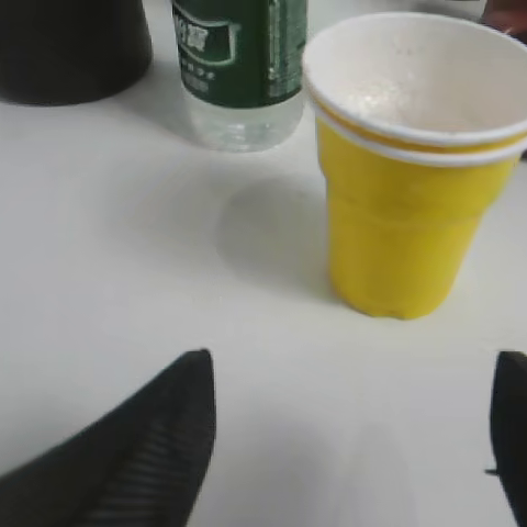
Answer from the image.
Project the centers of the bottle seen at 240,46 and the cup onto the image's horizontal axis. Which end of the resulting interval, right or left, comes from the cup?
(A) right (B) left
A
Looking at a see-through print of this image from the printed side, is the cup to the right or left of the bottle seen at 240,46?
(A) right (B) left
A
